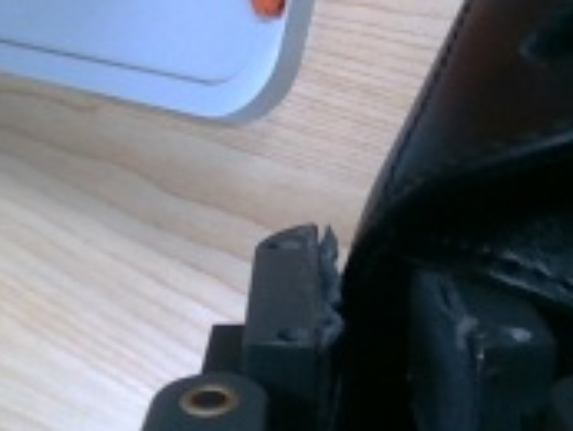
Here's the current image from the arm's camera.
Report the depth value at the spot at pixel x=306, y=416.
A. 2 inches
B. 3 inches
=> B.
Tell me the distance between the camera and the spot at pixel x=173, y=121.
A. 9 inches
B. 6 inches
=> A.
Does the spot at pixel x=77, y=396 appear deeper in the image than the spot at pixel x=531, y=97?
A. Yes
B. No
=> A.
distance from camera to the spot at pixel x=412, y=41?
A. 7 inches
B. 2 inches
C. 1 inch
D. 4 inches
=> A.
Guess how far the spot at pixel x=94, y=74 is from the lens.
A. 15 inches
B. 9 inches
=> B.
